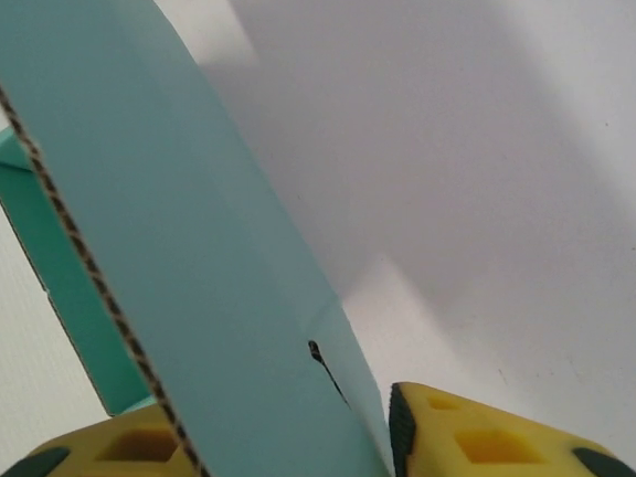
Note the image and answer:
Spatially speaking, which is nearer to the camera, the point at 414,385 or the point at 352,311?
the point at 414,385

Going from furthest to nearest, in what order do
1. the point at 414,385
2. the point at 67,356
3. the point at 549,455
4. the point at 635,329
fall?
1. the point at 67,356
2. the point at 635,329
3. the point at 414,385
4. the point at 549,455

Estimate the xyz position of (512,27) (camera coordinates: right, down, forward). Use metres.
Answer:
(0.097, -0.106, 0.215)

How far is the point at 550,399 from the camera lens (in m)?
0.205

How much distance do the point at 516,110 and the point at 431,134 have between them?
0.043 metres

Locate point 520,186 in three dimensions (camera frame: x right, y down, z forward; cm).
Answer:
(9.9, -2.6, 21.1)

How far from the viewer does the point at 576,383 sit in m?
0.204

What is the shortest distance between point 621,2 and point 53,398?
0.359 meters

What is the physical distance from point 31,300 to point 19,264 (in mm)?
22

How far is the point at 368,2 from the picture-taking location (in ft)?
0.737

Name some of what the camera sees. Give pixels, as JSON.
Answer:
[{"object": "card panel", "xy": [181, 222]}]

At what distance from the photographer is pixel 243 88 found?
23.1 cm

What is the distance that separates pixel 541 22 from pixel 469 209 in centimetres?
9.9

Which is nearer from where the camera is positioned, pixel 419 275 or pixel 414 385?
pixel 414 385

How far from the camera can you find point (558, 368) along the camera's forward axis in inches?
8.08

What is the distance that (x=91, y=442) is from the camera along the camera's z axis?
0.066 meters

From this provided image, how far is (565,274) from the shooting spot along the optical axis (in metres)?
0.207

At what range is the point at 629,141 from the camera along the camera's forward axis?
0.206 metres
